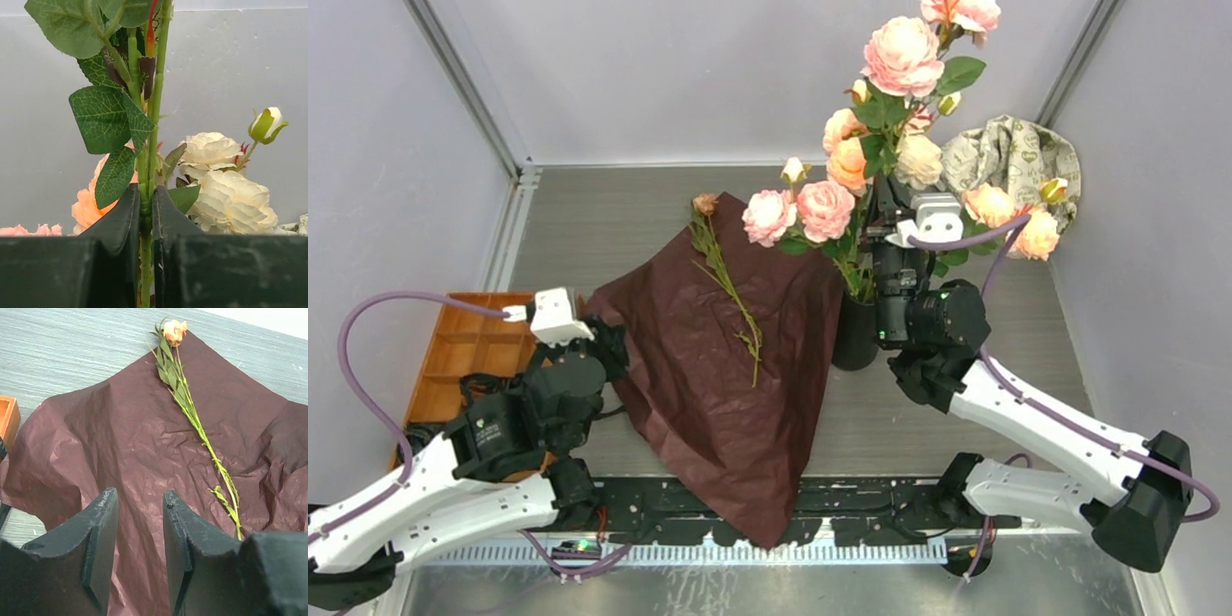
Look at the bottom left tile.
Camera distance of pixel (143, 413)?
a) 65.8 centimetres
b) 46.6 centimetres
b)
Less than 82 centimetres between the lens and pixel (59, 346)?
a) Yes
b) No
a)
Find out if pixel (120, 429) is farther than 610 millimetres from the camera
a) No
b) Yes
a)
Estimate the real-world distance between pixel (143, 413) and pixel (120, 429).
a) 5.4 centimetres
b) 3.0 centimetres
a)
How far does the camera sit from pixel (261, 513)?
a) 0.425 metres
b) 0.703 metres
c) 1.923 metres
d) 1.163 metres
a)
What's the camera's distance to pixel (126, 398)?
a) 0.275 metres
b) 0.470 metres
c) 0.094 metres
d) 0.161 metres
b)
